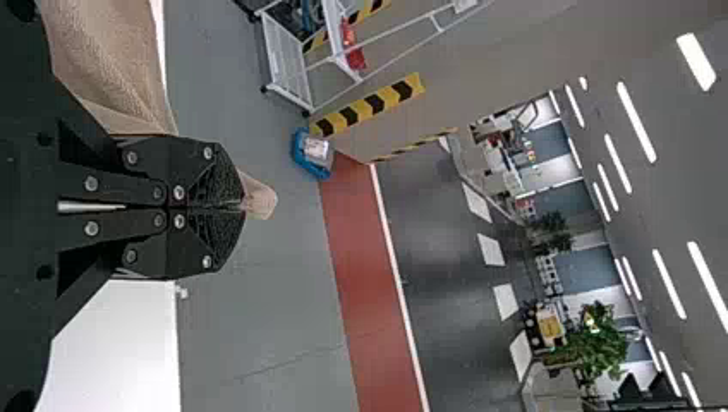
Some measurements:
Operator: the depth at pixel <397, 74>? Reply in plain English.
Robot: It's roughly 2.2m from the lens.
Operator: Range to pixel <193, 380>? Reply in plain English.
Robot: Roughly 1.3m from the viewpoint.
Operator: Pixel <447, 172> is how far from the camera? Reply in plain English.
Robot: Approximately 5.9m.
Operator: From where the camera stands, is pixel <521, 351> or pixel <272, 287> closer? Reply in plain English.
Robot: Looks like pixel <272, 287>.
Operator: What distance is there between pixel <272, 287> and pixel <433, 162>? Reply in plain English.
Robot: Looks like 3.9m.
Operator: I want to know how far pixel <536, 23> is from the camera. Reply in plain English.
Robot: Approximately 1.9m.
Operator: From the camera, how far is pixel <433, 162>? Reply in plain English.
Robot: Depth: 5.3m.
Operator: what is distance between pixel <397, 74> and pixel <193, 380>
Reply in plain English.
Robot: Around 1.8m, point to point.
